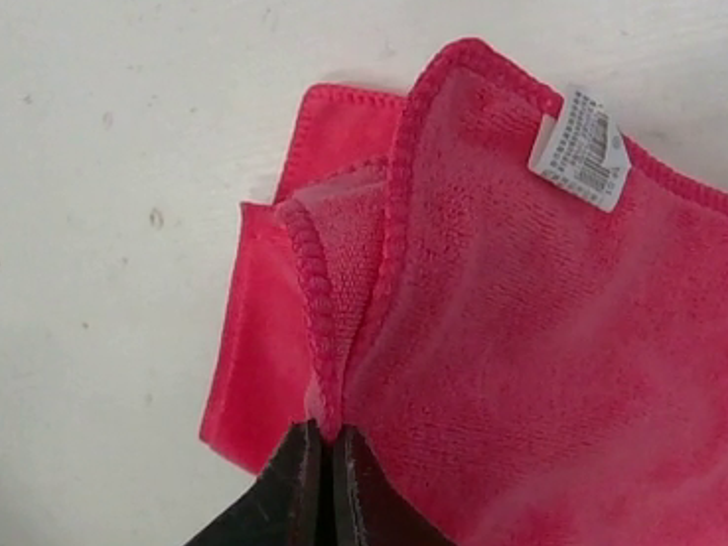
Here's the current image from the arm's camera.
Q: What distance is there between the point at (669, 322) and the point at (628, 545)? In mm, please. Leave out the unit.
A: 76
Q: Estimate the distance between the camera and the point at (669, 322). In mm, please. Leave out the unit.
A: 247
Q: How far is the point at (105, 168) away from the point at (273, 334)? In mm, please. Leave out the unit.
A: 105
Q: What's the 3D distance the point at (115, 468) to the point at (93, 349)? In mm, please. Leave out the unit.
A: 59
Q: I wonder if the point at (115, 468) is further away from the camera than the point at (273, 334). Yes or no?
A: Yes.
